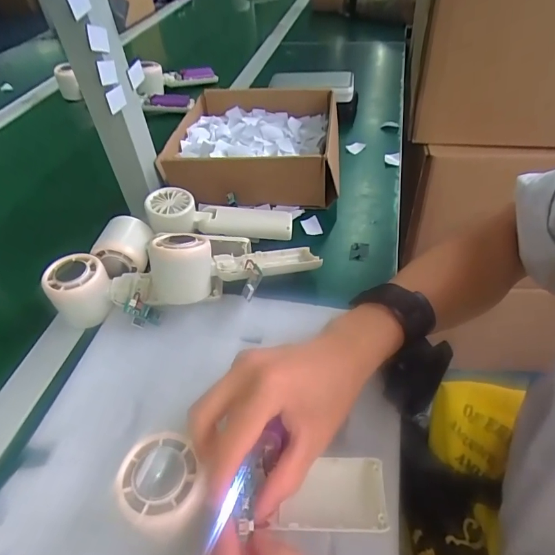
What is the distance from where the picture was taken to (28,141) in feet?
2.596

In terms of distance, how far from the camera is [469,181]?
772 mm

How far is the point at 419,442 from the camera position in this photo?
0.410 metres

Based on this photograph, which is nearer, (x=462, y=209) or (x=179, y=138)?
(x=179, y=138)

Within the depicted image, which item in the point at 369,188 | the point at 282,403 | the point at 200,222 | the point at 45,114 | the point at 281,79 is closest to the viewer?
the point at 282,403

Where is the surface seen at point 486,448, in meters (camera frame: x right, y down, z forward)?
(0.195, 0.160, 0.387)

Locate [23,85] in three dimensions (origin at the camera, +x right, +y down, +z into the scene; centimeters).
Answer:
(-53.6, -40.5, 87.3)

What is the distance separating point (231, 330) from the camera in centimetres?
39.0

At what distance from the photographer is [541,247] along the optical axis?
33.1 centimetres

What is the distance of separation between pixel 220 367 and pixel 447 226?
66.3 cm

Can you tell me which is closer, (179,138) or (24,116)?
(179,138)

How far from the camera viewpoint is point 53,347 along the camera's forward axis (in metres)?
0.399

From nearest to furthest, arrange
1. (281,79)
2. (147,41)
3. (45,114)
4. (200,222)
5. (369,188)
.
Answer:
1. (200,222)
2. (369,188)
3. (281,79)
4. (45,114)
5. (147,41)

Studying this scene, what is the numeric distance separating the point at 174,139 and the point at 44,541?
44.9 centimetres

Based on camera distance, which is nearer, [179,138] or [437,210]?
[179,138]

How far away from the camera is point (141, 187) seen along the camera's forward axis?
0.498 meters

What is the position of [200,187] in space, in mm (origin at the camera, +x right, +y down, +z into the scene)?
(-95, -111, 510)

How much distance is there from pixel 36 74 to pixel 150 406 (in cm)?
84.1

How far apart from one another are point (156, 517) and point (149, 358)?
158mm

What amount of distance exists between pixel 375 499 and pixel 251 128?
1.610 ft

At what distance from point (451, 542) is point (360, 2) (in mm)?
1053

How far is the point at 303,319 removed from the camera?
397 mm

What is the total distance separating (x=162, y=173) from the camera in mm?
503
